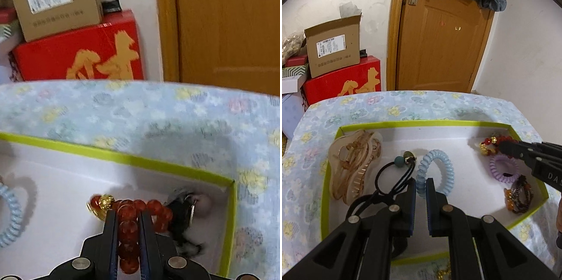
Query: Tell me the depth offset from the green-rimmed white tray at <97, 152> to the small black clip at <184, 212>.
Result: -2.5 centimeters
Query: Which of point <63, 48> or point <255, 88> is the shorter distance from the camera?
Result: point <63, 48>
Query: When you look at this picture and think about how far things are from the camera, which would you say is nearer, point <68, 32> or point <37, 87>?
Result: point <37, 87>
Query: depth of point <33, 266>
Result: 13.4 centimeters
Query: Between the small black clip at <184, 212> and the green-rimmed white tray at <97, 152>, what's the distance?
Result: 7.5 centimeters
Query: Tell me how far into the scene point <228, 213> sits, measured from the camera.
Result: 12.6 centimeters
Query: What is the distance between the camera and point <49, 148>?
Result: 18.3 centimeters
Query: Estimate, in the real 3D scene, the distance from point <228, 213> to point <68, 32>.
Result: 66.8 centimeters
